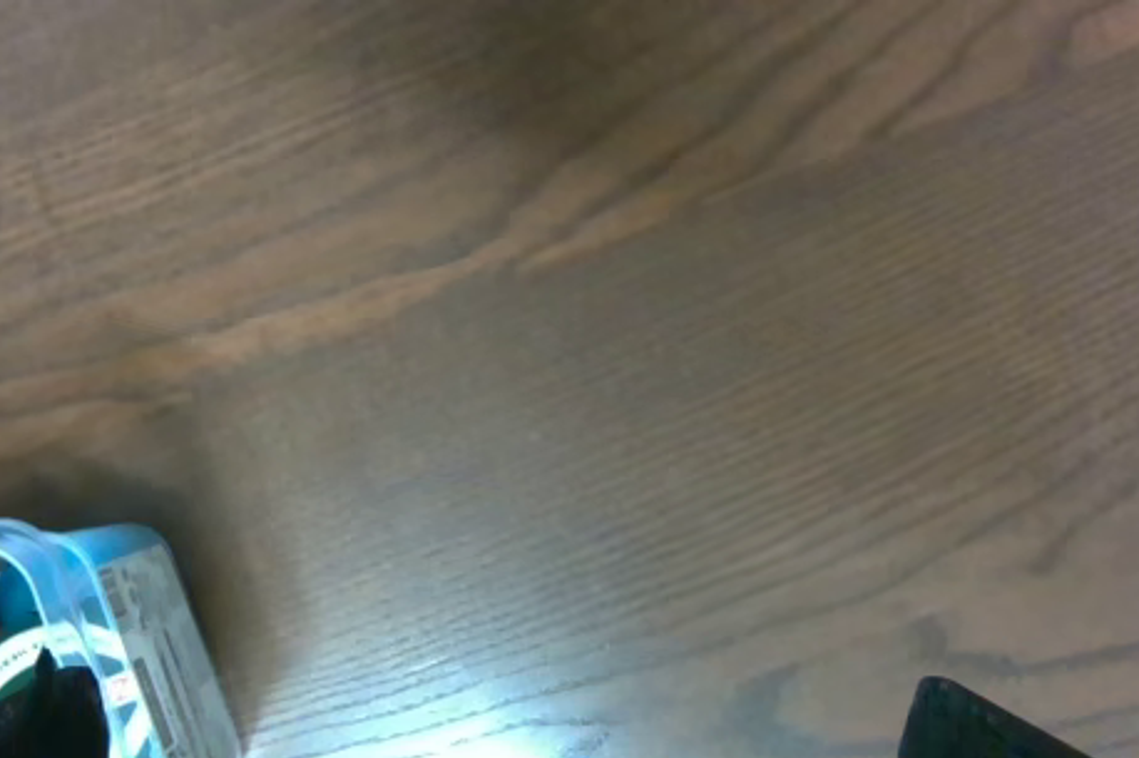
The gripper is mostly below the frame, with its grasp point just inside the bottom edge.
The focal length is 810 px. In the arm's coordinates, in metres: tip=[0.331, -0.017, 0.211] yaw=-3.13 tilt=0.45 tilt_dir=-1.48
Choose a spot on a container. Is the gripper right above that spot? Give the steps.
Container: pixel (88, 582)
Spot straight below the gripper: (524, 542)
Gap right in the image ≈ -0.136 m
Gap up in the image ≈ -0.007 m
Image right, in the arm's axes = (cos(yaw), sin(yaw)) = (cos(-3.13), sin(-3.13)) = (-1.000, -0.012)
Image up, in the arm's axes = (-sin(yaw), cos(yaw)) = (0.012, -1.000)
Move = gap right × image right + gap up × image up = -0.136 × (-1.000, -0.012) + (-0.007) × (0.012, -1.000) = (0.136, 0.009) m
Goal = tip + move = (0.331, -0.017) + (0.136, 0.009) = (0.467, -0.008) m
Distance to move = √(0.136² + 0.009²) = 0.136 m
Lined up (within 0.02 m)? 0.136 ≥ 0.02, so no
